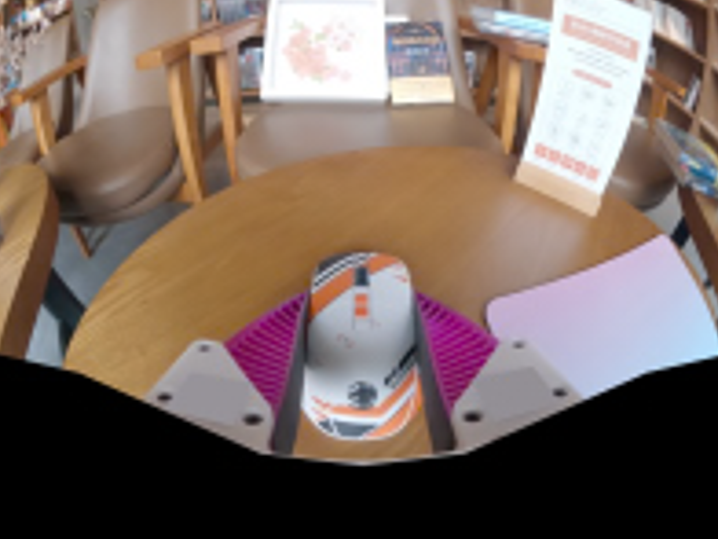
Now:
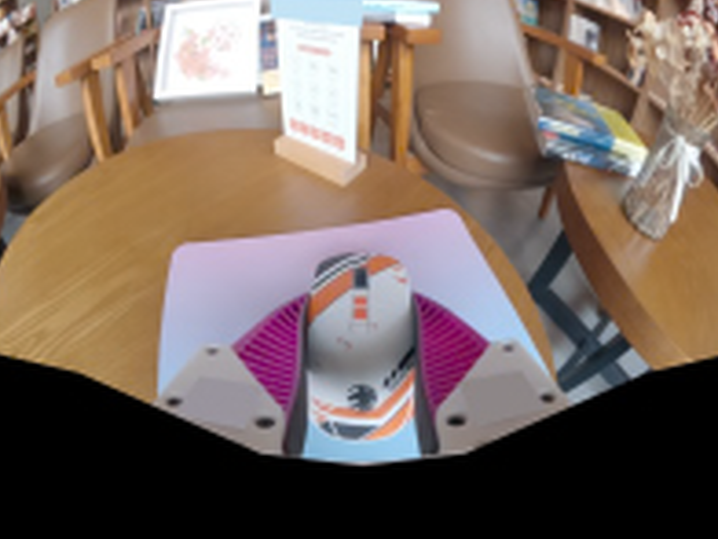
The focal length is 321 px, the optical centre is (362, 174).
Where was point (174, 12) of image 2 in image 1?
[280, 1]
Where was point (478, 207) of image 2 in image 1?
hidden
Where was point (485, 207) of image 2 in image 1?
hidden
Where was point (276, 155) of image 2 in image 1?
[518, 183]
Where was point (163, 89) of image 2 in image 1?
[270, 87]
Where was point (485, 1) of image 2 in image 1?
hidden
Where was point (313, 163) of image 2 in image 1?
[561, 192]
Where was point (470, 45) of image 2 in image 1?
hidden
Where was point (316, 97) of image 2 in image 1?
[582, 126]
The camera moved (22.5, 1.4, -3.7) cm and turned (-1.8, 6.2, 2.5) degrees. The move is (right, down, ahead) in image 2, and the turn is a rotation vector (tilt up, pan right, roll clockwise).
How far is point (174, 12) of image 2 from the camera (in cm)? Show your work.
Same point in image 1: (280, 1)
Lens distortion: too large to triangulate
Estimated depth: about 68.0 cm
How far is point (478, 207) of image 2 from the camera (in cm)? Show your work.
Same point in image 1: hidden, so can't triangulate
Estimated depth: about 111.8 cm
